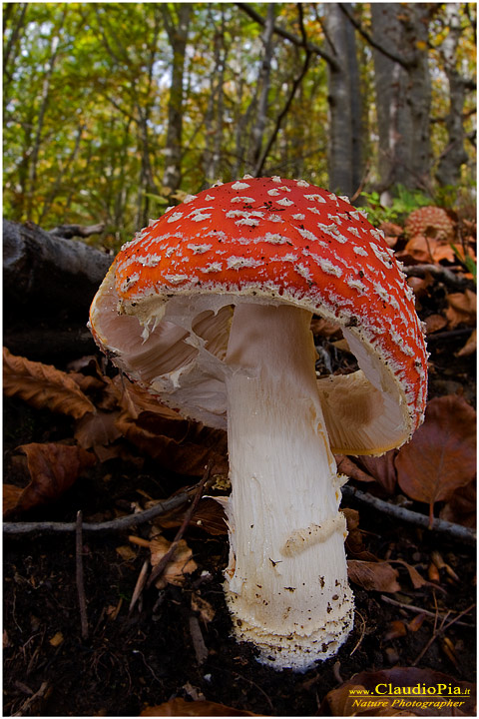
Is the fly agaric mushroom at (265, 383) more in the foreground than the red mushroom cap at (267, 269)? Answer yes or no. no
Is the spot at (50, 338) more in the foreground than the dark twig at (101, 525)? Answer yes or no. no
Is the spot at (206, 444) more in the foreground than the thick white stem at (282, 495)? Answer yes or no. no
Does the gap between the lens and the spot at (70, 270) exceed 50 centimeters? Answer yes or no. no
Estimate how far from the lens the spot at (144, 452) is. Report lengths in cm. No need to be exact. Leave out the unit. 29
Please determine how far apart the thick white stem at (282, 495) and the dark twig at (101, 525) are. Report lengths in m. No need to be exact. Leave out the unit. 0.09
